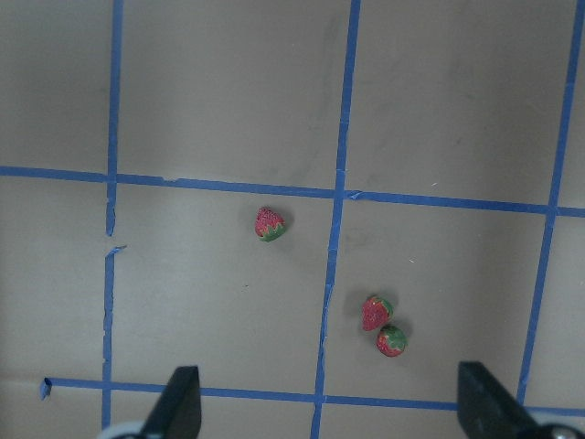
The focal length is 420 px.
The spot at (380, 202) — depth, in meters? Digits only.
0.463
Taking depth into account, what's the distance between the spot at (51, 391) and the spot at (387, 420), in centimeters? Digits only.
39.0
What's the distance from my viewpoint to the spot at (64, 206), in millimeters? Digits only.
455
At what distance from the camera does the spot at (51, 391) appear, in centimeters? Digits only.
48.4
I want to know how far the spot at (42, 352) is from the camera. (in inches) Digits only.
18.8
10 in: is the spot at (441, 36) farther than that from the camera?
Yep
